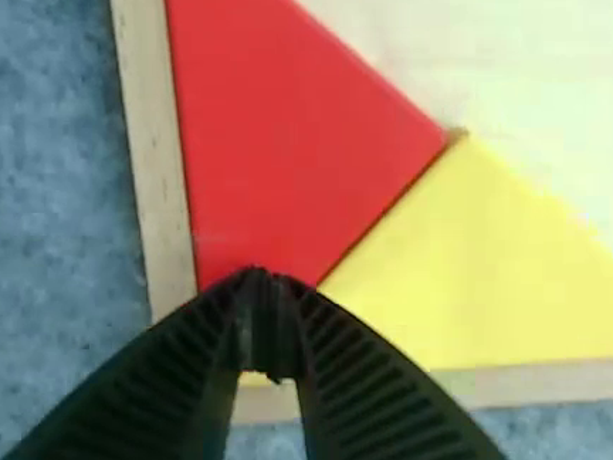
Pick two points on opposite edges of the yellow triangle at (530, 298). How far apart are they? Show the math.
Real size ≈ 3.6 cm
Edge pixels: (466, 368), (593, 230)
Size in the image = √((593 - 466)² + (368 - 230)²) = 188 px
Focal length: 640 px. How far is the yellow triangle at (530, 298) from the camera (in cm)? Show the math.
Distance from the camera = focal length × real size / size in the image = 640 × 3.6 / 188 = 12.3 cm
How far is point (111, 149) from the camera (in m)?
0.125
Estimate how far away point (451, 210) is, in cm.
11.9
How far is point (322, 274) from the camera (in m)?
0.121
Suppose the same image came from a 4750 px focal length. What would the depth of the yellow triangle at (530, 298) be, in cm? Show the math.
Distance from the camera = focal length × real size / size in the image = 4750 × 3.6 / 188 = 91.0 cm
